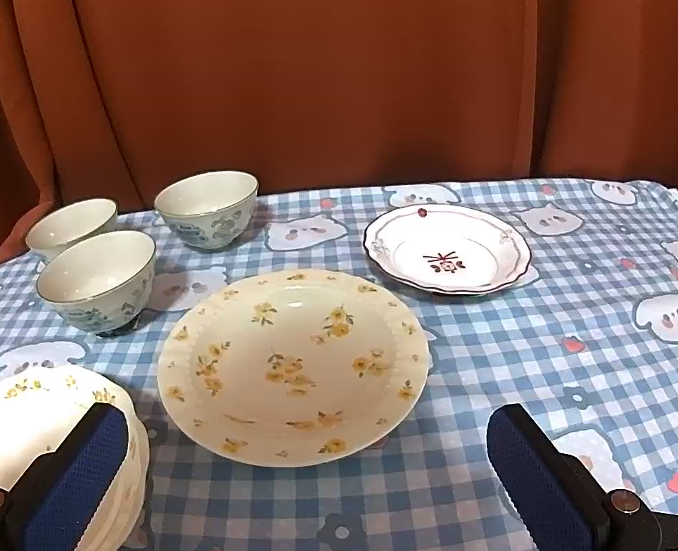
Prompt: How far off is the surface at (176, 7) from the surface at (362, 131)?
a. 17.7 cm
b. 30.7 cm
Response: b.

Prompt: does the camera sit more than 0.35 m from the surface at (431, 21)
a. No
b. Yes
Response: b.

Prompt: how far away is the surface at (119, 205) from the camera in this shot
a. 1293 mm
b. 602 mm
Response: b.

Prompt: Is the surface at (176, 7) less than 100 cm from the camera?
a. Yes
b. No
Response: a.

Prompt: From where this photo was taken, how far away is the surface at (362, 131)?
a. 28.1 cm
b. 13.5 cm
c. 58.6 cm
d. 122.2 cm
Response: c.

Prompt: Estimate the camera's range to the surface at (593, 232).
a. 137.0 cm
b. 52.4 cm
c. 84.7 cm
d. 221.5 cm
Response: b.

